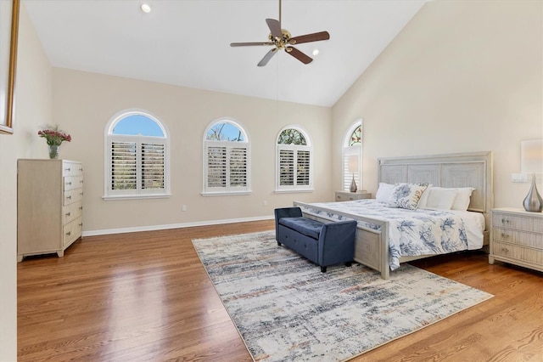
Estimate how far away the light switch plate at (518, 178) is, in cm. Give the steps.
Opposite edges: (511, 177), (527, 177)
Actual span ≈ 23.1 cm
Span in the image = 527 - 511 = 16 px
Focal length ≈ 250 px
Depth = focal length * actual span / span in the image = 250 * 23.1 / 16 = 360.9 cm
